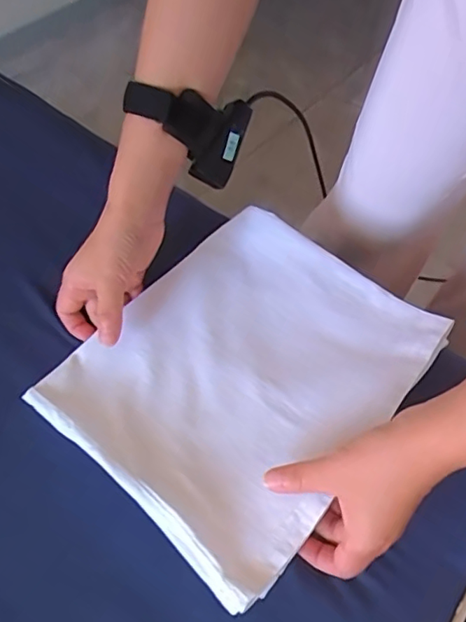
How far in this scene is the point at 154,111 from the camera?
0.393 meters

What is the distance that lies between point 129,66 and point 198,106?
4.995 feet

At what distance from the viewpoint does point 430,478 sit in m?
0.312

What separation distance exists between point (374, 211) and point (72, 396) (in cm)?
34.7

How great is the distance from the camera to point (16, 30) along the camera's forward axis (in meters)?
1.427

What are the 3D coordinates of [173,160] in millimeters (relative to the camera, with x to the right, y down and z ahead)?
(-46, -117, 420)

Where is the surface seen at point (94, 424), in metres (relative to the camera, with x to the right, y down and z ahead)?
(-0.102, 0.084, 0.398)

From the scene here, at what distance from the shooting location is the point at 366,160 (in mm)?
548

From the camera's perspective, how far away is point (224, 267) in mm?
498

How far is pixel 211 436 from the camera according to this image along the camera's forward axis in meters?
0.393

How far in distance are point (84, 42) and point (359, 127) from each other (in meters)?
1.347

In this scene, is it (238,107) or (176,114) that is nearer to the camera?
(176,114)

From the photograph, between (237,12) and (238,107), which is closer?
(237,12)

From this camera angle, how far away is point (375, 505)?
0.316 m

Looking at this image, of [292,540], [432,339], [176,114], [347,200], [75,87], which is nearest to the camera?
[292,540]

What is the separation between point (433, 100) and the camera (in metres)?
0.477

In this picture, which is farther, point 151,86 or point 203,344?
point 203,344

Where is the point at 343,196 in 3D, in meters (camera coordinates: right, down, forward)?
(0.121, -0.125, 0.582)

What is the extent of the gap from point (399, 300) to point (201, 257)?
186mm

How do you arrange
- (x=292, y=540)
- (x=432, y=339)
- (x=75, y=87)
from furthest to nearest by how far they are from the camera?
(x=75, y=87) → (x=432, y=339) → (x=292, y=540)

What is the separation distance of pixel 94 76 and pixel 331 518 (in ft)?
5.265

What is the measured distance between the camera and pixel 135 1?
174.2cm
